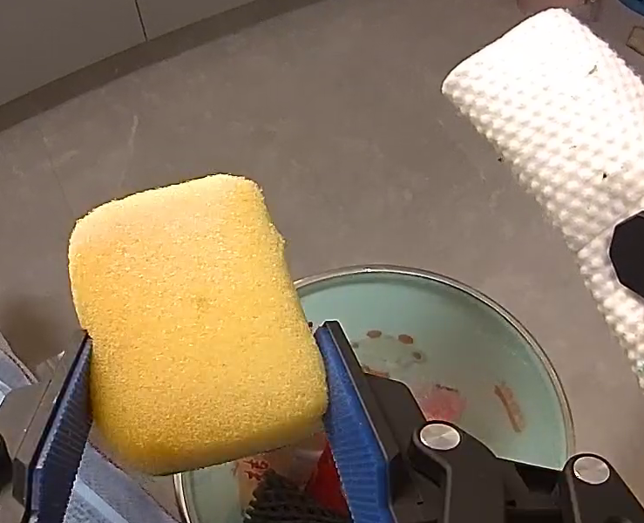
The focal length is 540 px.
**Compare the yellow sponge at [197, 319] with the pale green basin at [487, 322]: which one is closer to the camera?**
The yellow sponge

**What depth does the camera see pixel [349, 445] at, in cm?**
9.3 cm

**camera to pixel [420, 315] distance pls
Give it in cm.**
34.8 cm

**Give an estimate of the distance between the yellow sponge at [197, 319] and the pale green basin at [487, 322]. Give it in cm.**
24.4 cm

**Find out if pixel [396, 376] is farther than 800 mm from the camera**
No

